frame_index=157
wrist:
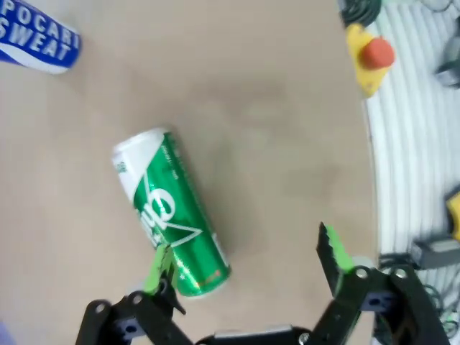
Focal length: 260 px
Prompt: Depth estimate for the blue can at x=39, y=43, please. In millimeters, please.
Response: 155 mm

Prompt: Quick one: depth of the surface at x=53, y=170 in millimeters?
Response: 233 mm

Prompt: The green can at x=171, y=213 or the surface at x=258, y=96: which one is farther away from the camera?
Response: the surface at x=258, y=96

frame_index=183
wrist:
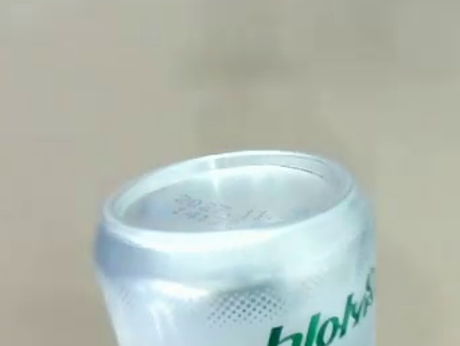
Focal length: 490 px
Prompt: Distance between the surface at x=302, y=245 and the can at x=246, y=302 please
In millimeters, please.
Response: 14 mm

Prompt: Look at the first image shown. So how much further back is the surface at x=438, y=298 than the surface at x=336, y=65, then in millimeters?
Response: 136 mm

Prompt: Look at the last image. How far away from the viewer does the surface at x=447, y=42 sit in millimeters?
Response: 332 mm

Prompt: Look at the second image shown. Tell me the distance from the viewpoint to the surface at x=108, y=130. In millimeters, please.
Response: 354 mm

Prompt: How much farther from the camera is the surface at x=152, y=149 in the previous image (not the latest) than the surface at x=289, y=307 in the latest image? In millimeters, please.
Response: 96 mm

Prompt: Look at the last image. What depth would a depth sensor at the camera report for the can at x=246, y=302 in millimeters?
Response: 81 mm

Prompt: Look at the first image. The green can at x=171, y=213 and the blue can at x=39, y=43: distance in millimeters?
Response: 182 mm

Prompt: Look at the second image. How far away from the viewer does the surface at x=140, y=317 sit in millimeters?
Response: 87 mm

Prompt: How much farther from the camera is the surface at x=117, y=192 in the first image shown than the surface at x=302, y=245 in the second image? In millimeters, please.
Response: 151 mm

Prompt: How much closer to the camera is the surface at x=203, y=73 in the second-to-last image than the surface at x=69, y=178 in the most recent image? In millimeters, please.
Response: 143 mm

